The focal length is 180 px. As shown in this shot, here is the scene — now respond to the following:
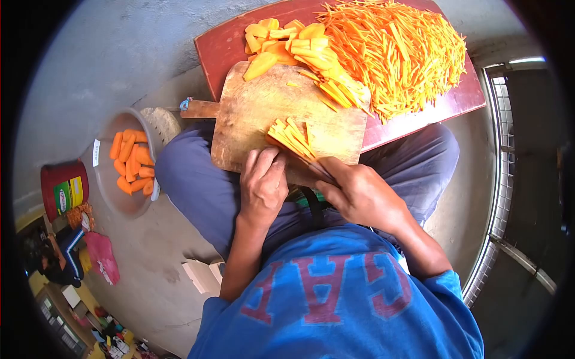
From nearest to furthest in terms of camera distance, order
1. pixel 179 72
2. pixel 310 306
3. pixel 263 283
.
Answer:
pixel 310 306, pixel 263 283, pixel 179 72

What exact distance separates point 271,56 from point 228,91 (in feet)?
0.366

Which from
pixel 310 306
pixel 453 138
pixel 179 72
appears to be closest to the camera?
pixel 310 306

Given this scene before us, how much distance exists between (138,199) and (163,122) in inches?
11.10

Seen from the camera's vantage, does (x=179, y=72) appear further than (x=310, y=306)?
Yes

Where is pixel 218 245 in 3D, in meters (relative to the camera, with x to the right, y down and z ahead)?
(-0.165, 0.125, 0.362)

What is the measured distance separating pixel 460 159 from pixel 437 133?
88.8 cm

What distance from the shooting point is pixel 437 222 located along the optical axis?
899 mm

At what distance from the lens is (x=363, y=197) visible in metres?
0.227

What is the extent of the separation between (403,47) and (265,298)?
51.1 centimetres

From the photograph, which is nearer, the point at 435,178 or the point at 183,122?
the point at 435,178

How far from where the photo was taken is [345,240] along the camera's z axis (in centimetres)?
30.5

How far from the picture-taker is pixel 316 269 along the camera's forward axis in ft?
0.846

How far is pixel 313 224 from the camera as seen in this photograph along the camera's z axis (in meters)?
0.384

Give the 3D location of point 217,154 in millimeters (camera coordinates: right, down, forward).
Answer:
(-156, -68, 343)

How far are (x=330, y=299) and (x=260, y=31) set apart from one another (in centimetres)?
51.3

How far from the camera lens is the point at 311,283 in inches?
9.43

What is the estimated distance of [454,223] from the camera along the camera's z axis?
919 mm

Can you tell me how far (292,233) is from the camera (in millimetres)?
388

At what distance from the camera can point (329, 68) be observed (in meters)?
0.286

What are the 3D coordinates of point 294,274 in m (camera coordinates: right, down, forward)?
(0.000, 0.131, 0.258)

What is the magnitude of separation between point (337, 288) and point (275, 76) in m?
0.382

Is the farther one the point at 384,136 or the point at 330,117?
the point at 384,136
